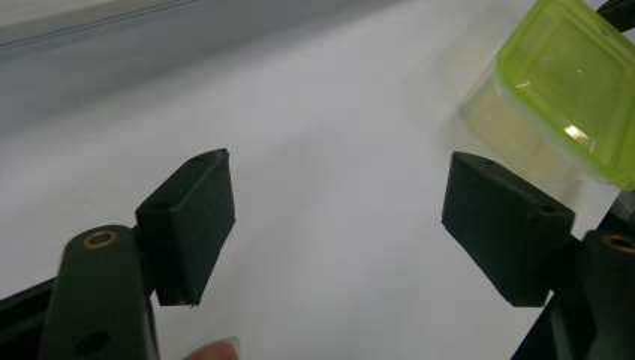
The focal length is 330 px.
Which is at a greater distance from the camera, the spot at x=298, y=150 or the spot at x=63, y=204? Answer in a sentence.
The spot at x=298, y=150 lies farther out.

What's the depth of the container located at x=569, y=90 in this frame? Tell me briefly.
Depth: 21.2 centimeters.

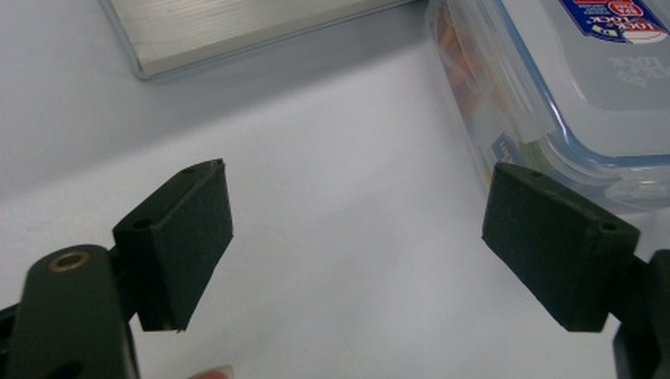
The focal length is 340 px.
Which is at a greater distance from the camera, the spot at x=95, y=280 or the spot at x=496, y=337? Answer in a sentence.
The spot at x=496, y=337 lies farther out.

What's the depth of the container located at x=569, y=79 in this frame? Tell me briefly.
Depth: 15.1 centimeters.

